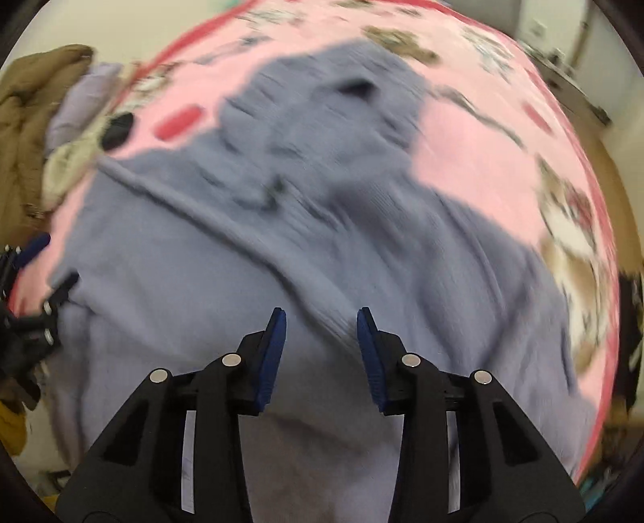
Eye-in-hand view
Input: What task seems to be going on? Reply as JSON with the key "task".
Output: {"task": "handling or folding a grey garment on a bed"}
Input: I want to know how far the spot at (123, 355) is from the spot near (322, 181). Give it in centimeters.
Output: 23.4 cm
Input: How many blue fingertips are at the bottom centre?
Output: two
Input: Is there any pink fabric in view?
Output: Yes, there is.
